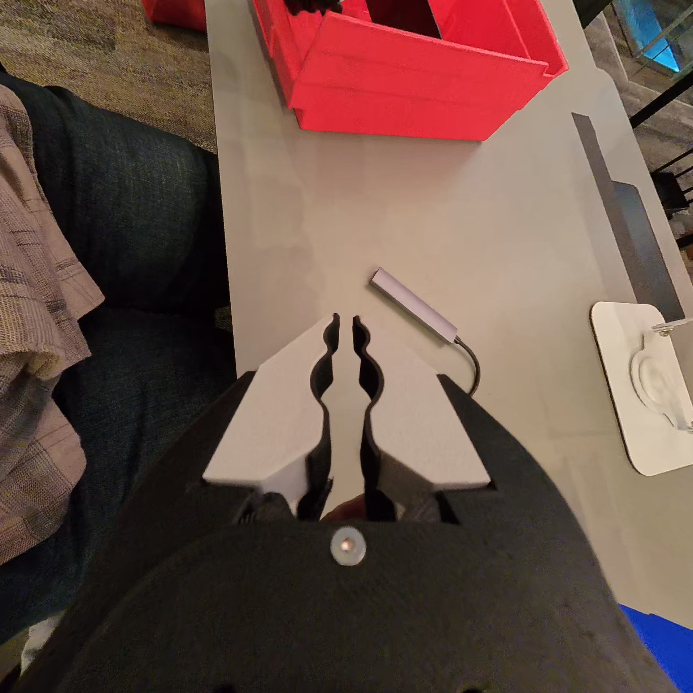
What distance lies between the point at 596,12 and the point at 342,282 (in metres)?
1.13

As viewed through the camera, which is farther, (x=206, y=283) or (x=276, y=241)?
(x=206, y=283)

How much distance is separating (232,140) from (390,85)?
15.6 centimetres

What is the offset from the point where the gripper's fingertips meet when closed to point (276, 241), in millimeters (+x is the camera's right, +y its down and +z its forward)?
(-65, -81, 114)

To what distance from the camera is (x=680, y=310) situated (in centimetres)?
47.9

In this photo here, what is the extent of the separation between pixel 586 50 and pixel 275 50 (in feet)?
2.31

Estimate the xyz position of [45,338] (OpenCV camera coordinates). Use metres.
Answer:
(-0.152, -0.004, 0.147)

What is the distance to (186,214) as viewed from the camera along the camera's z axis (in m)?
0.28

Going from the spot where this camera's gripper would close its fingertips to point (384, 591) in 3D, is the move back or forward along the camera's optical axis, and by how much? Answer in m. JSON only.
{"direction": "back", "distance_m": 0.108}

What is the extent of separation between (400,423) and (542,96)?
0.67 meters

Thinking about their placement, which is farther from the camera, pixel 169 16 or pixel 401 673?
pixel 169 16

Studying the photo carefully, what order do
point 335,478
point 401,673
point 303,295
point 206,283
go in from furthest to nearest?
point 206,283 → point 303,295 → point 335,478 → point 401,673

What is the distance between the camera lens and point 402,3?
0.31 m

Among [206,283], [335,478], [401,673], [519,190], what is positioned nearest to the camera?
[401,673]

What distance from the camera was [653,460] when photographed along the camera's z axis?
0.37 m

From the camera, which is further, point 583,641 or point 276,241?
point 276,241

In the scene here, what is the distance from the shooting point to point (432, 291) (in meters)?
0.32

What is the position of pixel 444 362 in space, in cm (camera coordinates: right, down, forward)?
(10.1, 1.6, 29.9)

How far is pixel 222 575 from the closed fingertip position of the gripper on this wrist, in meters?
0.12

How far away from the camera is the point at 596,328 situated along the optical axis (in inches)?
15.28

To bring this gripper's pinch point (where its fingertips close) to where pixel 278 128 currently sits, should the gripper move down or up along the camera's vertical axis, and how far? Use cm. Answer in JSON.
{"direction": "up", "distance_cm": 20.6}

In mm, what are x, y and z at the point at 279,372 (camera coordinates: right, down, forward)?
(-22, 8, 95)

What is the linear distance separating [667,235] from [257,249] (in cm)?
71.4

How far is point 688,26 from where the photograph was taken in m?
2.50

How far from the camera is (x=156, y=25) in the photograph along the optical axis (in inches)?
40.40

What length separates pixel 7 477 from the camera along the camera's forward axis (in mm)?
171

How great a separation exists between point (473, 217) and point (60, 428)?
0.44 meters
